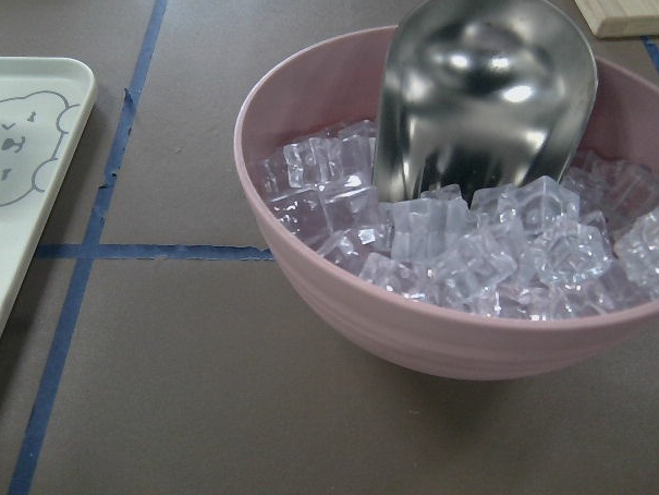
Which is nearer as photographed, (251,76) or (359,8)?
(251,76)

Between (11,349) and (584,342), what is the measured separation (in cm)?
27.5

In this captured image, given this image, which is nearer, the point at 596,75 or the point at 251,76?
the point at 596,75

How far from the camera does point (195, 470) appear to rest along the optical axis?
239mm

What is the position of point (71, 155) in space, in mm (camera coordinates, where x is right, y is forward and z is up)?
(-170, 333, 61)

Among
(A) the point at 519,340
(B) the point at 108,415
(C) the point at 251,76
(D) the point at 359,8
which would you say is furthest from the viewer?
(D) the point at 359,8

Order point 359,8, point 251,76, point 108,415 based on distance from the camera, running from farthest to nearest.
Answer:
point 359,8 > point 251,76 > point 108,415

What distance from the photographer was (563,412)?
0.831ft

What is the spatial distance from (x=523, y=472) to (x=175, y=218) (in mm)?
237

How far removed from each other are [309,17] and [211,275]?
0.811 feet

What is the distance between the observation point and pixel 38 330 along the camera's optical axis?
10.83 inches

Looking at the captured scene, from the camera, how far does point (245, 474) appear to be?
0.781 feet

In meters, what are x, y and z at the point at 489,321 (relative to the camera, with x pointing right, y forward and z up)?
(0.049, 0.155, -0.022)

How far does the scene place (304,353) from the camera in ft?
0.88

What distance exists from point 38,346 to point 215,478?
0.12 metres

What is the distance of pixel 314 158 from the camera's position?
0.856 ft

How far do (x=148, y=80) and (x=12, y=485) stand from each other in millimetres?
279

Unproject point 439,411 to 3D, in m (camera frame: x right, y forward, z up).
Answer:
(0.055, 0.253, -0.082)

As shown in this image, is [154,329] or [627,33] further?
[627,33]

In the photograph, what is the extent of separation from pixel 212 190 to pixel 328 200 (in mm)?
108

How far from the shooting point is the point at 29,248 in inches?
11.49

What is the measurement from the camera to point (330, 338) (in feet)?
0.90

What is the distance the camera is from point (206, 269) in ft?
0.97
